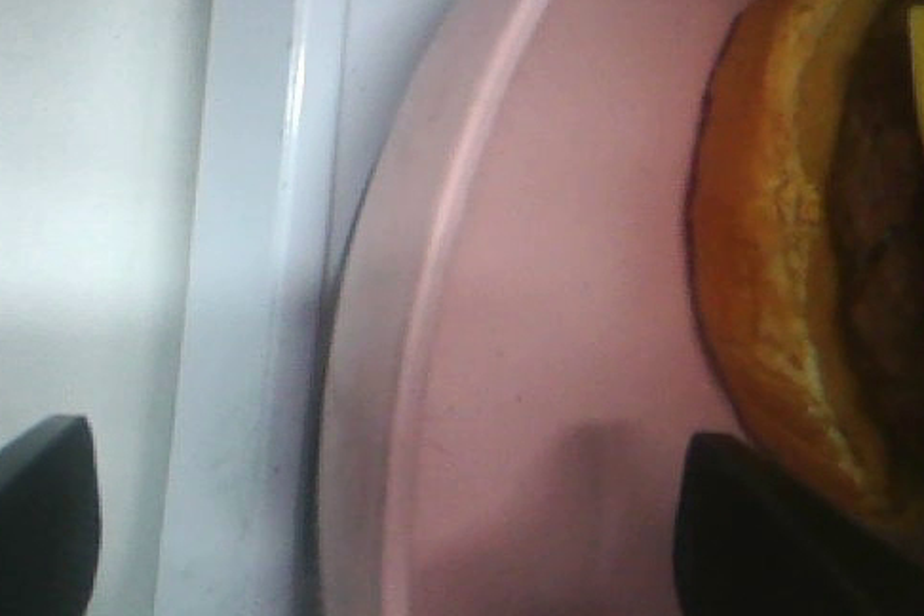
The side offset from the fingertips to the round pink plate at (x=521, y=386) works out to 1.9 centimetres right.
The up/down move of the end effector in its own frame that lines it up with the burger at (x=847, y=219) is 2.5 centimetres up.
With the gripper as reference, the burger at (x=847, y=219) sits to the right.
